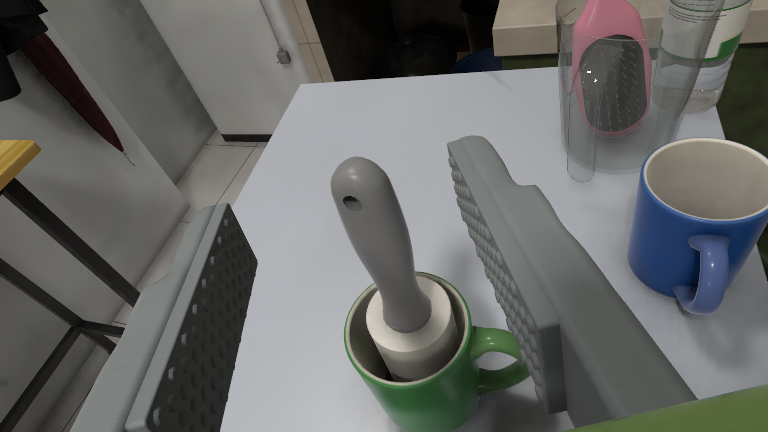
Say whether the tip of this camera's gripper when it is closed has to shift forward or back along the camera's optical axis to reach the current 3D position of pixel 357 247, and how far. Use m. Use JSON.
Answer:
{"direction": "forward", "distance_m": 0.092}

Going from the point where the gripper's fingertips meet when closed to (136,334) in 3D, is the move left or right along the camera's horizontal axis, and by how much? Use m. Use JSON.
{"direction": "left", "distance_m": 0.036}

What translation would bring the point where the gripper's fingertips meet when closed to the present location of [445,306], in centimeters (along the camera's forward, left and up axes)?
(14.5, -4.7, -6.0)

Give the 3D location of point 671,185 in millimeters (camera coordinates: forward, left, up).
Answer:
(377, -220, 23)

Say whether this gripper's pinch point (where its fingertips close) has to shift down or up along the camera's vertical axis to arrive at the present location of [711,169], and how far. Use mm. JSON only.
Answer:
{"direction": "up", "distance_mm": 27}

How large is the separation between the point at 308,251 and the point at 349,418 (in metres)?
0.175

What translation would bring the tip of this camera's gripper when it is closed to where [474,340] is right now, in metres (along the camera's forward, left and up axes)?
(0.152, -0.066, -0.082)

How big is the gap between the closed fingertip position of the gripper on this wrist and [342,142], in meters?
0.457

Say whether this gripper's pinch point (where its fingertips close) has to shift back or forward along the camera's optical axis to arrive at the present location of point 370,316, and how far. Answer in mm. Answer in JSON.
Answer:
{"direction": "forward", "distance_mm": 153}

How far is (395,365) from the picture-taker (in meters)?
0.298

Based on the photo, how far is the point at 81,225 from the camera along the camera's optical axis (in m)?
1.388

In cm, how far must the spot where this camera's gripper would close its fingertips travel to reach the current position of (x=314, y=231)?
36.7

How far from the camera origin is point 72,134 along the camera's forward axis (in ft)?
4.419

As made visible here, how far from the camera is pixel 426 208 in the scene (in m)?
0.492

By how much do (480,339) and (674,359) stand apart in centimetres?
15.5

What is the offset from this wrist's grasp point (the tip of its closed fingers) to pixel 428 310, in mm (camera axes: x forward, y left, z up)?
(141, -37, -62)

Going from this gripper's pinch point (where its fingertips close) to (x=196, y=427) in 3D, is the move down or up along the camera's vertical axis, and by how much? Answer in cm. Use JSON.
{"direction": "down", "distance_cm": 4.5}

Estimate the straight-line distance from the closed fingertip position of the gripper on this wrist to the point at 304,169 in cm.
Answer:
44.1

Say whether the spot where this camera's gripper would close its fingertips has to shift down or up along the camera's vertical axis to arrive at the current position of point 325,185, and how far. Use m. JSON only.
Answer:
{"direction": "up", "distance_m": 0.027}

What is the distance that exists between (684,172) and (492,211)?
33.7cm
